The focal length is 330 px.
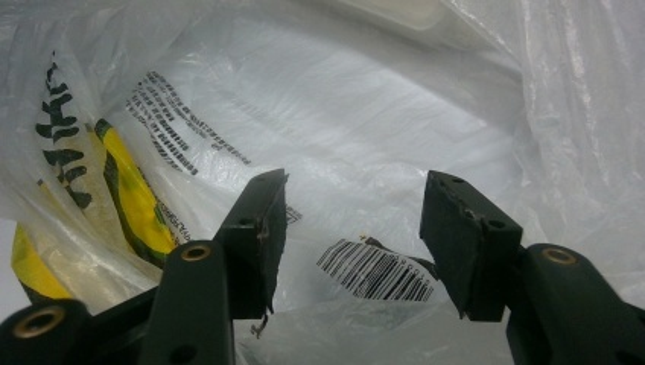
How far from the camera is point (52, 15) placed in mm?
182

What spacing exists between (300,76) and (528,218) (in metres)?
0.145

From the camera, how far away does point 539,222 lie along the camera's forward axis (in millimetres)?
130

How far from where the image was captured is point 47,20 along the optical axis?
17.9 cm

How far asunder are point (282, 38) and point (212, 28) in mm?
54

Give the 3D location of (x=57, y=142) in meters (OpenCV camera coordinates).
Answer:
(-0.113, -0.017, 0.140)

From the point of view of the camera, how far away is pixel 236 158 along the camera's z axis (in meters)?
0.165

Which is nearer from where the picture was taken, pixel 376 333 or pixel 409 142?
pixel 376 333

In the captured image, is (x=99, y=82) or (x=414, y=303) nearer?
(x=414, y=303)

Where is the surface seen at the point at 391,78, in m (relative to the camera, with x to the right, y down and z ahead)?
(0.042, -0.063, 0.200)

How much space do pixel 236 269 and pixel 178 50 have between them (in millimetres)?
196

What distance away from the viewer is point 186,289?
61 mm

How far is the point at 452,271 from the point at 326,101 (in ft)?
0.435

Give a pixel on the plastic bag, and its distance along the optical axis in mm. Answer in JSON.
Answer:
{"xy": [343, 114], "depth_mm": 183}

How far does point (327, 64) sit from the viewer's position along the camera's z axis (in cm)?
21.0

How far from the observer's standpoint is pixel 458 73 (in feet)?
0.650

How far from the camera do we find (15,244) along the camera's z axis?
11.5 centimetres

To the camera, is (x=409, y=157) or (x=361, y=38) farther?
(x=361, y=38)
